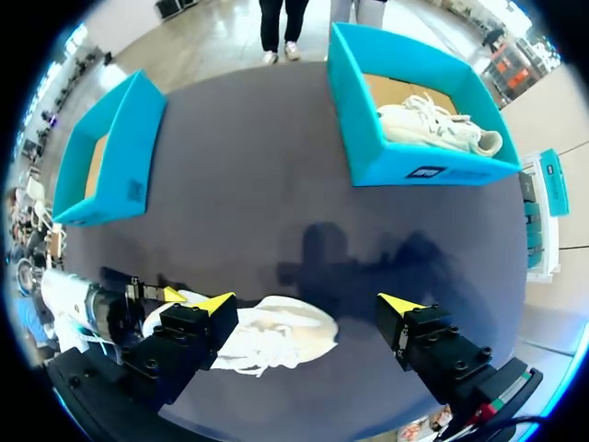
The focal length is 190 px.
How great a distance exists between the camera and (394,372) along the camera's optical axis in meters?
0.282

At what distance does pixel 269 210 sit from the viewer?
30.4 centimetres

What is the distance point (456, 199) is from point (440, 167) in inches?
6.57

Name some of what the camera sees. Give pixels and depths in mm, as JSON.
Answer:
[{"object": "shoe", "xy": [267, 336], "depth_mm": 209}]

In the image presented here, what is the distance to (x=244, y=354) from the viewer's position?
0.200m

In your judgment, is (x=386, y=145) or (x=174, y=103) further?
(x=174, y=103)

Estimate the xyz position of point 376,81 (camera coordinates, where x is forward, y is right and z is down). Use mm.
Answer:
(334, 160, -334)

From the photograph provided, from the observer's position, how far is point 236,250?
11.67 inches

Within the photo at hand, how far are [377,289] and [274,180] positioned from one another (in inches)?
9.81

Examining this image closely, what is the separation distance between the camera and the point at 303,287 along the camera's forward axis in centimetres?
29.5

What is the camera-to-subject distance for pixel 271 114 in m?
0.321

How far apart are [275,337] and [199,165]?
12.36 inches

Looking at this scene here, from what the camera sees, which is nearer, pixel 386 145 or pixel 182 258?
pixel 386 145

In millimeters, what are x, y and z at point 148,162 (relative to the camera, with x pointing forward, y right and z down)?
(294, -339, -136)

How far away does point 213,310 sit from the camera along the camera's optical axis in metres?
0.081

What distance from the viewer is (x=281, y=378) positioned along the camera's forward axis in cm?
27.6

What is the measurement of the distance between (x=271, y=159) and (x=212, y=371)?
424 millimetres
